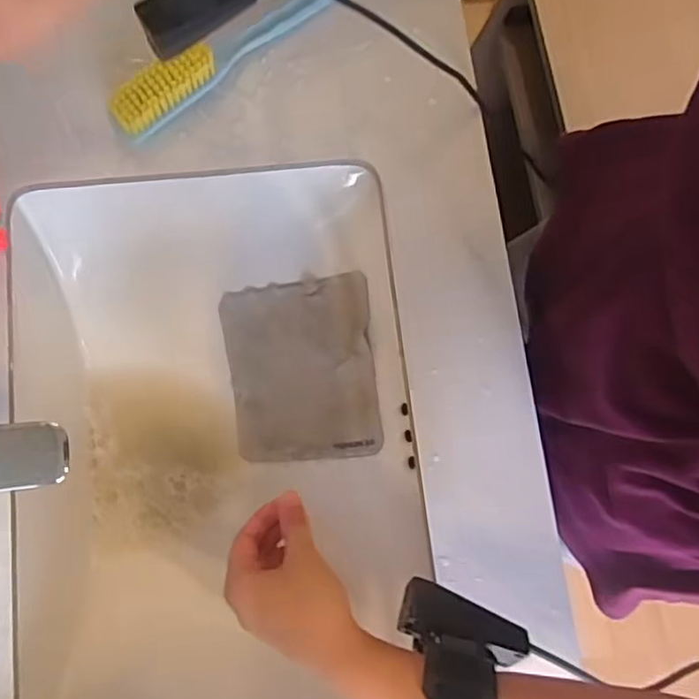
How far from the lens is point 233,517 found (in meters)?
0.557

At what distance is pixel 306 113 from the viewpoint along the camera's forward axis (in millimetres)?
508

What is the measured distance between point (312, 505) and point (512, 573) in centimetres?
17.4

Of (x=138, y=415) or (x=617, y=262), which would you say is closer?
(x=617, y=262)

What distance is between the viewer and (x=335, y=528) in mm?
542

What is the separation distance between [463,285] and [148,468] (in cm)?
32.7

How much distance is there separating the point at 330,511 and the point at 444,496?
11.9 cm

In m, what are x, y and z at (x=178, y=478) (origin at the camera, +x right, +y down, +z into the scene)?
(-0.165, 0.123, 0.564)

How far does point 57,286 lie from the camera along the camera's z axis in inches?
20.79

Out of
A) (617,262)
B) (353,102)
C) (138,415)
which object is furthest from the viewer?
(138,415)

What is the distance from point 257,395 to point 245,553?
19.6cm

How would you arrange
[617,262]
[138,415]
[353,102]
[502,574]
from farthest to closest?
[138,415] → [353,102] → [502,574] → [617,262]

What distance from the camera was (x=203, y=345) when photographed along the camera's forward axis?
0.582m

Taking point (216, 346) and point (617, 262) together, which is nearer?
point (617, 262)

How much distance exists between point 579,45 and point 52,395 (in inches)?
38.86

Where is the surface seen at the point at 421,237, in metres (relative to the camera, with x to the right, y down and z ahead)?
(0.052, -0.089, 0.500)

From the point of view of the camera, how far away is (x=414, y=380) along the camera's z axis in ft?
1.582

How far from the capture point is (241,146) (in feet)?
1.614

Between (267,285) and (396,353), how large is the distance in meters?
0.146

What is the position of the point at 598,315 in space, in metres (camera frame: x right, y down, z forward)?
(0.154, -0.022, 0.430)

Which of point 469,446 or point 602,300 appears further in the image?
point 469,446

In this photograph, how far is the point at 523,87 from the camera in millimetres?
1073

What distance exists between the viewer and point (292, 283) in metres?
0.570
